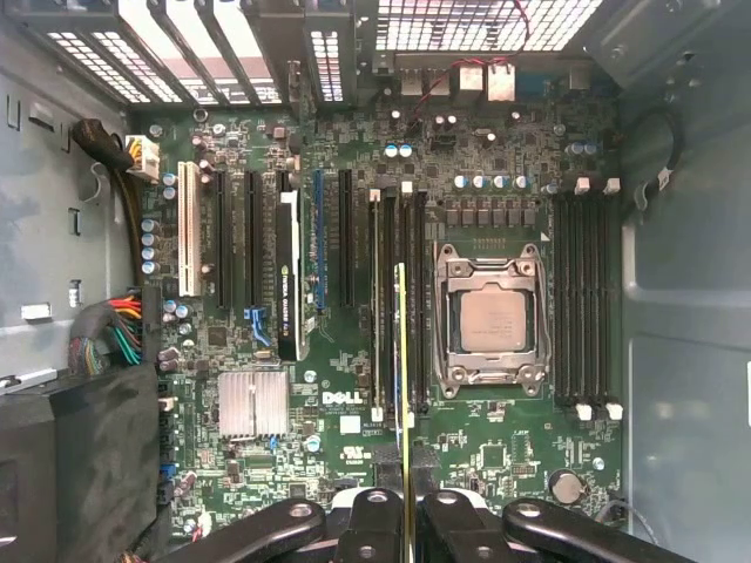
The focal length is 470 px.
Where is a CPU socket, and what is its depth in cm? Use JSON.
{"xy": [491, 339], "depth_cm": 30.7}
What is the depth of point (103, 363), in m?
0.25
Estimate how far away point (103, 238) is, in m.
0.28
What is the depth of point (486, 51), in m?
0.27
